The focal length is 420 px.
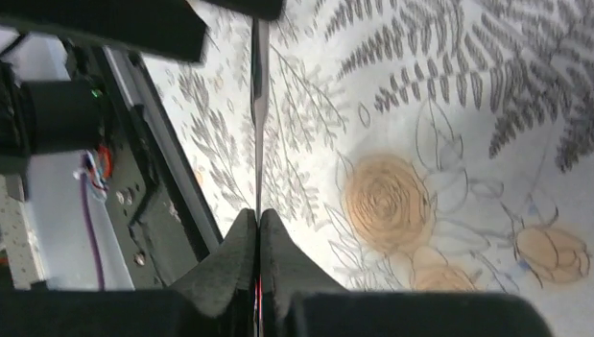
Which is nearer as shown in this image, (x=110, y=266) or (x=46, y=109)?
(x=46, y=109)

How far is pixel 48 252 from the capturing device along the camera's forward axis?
61.8cm

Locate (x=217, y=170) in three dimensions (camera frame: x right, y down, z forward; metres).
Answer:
(-0.048, 0.001, 0.247)

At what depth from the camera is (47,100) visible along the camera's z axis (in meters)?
0.307

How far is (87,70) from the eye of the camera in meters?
0.362

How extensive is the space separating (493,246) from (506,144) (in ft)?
0.109

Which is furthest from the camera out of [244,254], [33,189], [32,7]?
[33,189]

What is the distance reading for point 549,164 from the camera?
12.5 centimetres

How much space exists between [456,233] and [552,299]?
32 mm

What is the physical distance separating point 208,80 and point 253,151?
0.056 m

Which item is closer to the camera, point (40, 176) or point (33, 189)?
point (40, 176)

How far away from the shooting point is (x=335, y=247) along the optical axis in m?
0.188

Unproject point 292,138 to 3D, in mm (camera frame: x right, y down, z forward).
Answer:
(-3, -14, 199)

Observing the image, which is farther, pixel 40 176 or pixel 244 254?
pixel 40 176

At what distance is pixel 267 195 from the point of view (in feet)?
0.711

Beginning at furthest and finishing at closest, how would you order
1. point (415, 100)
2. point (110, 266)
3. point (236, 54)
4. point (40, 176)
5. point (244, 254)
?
point (40, 176), point (110, 266), point (236, 54), point (415, 100), point (244, 254)

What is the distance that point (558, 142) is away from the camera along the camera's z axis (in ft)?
0.402

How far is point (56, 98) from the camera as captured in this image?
1.021 ft

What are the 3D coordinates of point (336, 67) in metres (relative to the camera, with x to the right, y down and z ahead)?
(0.016, -0.042, 0.174)

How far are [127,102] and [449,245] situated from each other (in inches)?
10.84

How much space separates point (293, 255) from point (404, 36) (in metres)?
0.094

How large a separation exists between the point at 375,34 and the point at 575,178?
81 millimetres

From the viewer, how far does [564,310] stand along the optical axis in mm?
127
